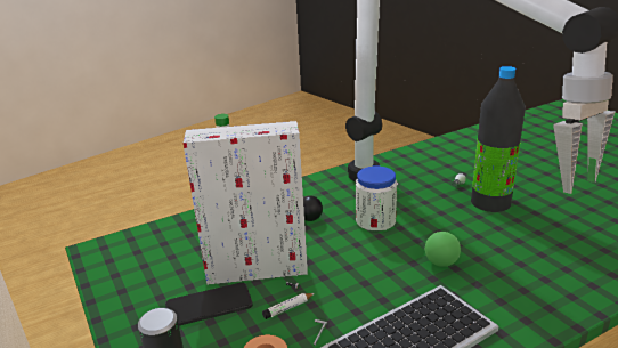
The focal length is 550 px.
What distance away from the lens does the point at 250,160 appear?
92.9 centimetres

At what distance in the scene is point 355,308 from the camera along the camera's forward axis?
37.65 inches

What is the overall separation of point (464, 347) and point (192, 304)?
0.468 meters

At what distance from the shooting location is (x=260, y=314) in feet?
3.133

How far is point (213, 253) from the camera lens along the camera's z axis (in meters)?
1.005

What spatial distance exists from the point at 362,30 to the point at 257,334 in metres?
0.678

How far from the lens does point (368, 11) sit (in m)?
1.178

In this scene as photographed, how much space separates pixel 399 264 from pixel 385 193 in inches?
5.85

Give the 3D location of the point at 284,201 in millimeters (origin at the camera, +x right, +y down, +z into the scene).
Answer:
(-43, 48, 971)

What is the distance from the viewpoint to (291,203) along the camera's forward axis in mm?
975

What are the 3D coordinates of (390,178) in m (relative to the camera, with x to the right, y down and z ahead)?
(0.167, 0.009, 1.128)

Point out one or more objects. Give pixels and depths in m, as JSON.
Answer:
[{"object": "bottle", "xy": [498, 144], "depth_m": 1.143}, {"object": "jar", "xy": [375, 199], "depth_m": 1.126}, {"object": "marker", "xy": [285, 305], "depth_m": 0.952}]

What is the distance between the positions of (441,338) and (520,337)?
0.132m

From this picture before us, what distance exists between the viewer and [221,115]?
117.5 centimetres

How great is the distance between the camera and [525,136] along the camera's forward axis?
5.147 ft
